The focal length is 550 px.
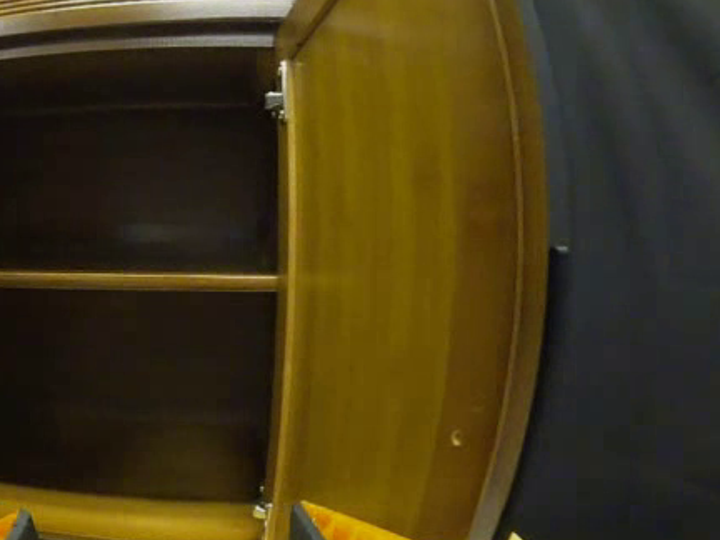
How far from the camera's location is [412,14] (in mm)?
191

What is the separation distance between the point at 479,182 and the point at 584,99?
1.08 meters

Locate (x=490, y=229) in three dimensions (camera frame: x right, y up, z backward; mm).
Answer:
(41, 14, -162)

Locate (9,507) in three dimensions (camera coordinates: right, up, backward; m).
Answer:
(-0.340, -0.295, -0.419)

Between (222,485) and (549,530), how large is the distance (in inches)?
34.47

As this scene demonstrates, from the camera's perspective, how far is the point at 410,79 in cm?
20.3

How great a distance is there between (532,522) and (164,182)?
3.695ft

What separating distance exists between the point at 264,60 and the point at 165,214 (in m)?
0.37

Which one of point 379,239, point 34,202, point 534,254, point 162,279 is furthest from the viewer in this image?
point 34,202

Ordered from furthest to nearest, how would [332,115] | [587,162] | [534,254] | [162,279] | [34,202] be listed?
[587,162]
[34,202]
[162,279]
[332,115]
[534,254]

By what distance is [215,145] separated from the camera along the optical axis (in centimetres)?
74.7

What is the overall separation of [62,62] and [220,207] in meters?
0.38

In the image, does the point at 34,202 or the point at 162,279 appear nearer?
the point at 162,279

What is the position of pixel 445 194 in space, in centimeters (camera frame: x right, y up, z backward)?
(3.2, 3.0, -18.9)

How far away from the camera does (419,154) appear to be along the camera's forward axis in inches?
8.09

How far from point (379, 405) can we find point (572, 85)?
3.572ft

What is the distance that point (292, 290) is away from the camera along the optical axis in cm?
39.4

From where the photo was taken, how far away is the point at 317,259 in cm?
34.3

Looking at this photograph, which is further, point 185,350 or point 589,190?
point 589,190

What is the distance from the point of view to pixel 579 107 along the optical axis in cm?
106.2

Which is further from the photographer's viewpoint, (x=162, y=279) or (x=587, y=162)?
(x=587, y=162)

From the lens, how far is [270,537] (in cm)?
42.0

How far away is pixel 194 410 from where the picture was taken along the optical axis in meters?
0.78
